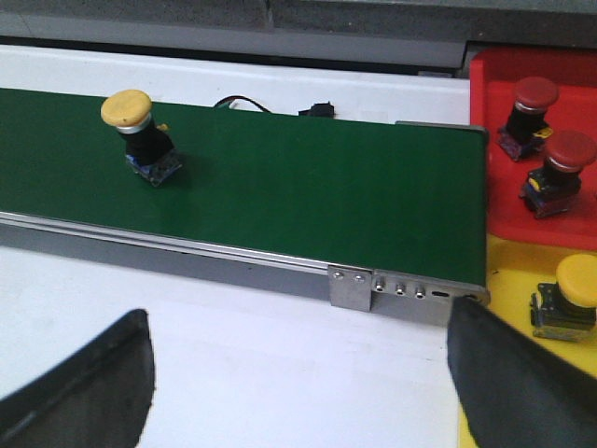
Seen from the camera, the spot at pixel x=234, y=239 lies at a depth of thirty-six centimetres.
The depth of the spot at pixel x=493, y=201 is forty-three centimetres.
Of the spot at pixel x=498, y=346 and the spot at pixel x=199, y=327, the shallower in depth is the spot at pixel x=498, y=346.
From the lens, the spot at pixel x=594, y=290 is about thirty centimetres away.
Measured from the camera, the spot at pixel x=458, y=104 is fifty-two centimetres away.
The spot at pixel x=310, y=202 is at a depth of thirty-seven centimetres.
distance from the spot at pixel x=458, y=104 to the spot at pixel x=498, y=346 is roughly forty-seven centimetres
